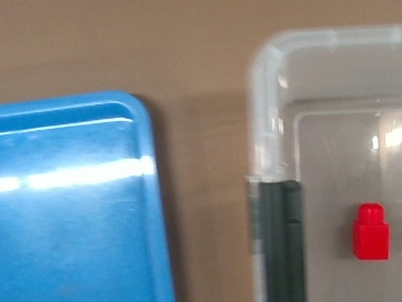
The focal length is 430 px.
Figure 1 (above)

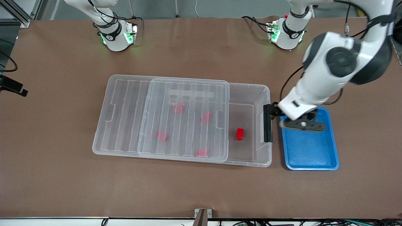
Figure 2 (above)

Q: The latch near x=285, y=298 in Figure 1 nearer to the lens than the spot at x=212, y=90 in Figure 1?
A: yes
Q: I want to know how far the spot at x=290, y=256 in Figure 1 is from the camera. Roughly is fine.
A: 29 centimeters
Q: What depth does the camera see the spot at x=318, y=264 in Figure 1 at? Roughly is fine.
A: 46 centimeters
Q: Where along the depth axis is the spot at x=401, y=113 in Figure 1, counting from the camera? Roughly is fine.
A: 45 centimeters
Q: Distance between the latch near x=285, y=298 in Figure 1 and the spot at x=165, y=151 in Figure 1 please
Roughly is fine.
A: 24 centimeters
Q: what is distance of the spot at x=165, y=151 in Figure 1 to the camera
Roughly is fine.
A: 48 centimeters
